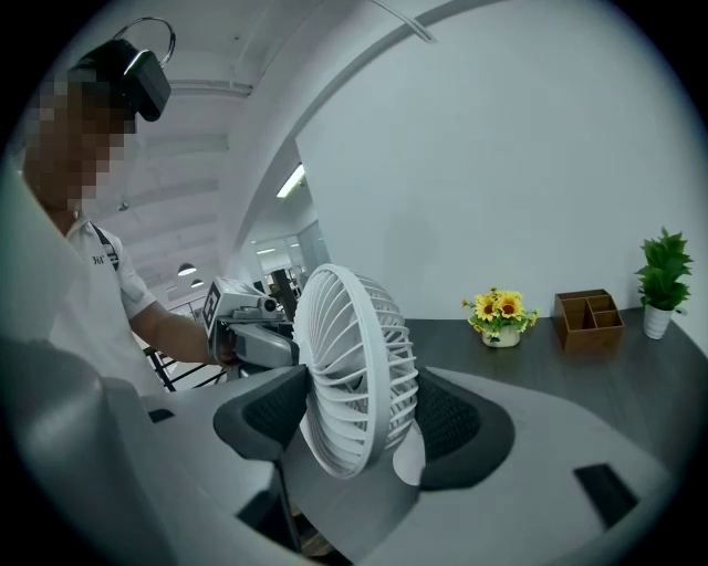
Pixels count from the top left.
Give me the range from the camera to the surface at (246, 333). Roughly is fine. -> 0.15 m, roughly.
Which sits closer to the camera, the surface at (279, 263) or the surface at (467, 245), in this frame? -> The closer one is the surface at (467, 245).
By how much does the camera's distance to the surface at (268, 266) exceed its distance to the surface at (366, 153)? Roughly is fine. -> About 3.48 m further away.
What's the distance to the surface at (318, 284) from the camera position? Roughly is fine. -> It's 0.11 m away.
